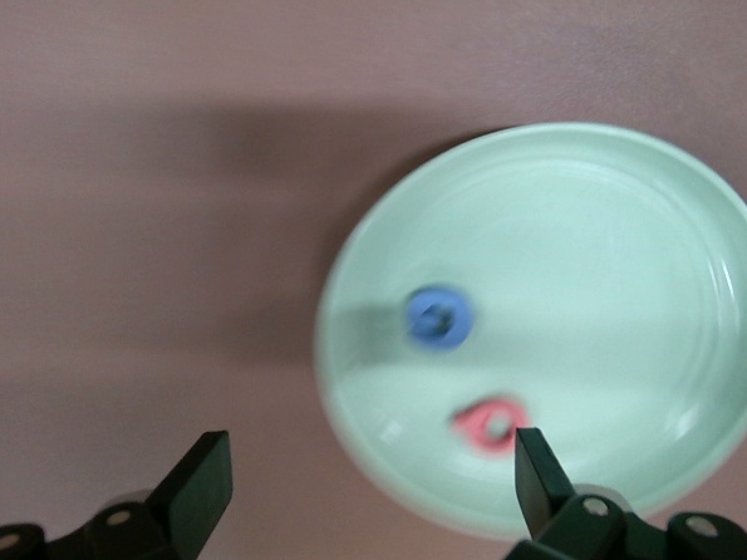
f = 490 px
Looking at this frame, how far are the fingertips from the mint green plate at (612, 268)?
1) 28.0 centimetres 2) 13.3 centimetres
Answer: 2
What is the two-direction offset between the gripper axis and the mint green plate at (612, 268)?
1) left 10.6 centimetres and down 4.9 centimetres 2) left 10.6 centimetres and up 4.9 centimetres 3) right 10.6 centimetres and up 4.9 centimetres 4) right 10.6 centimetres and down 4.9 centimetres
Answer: 3
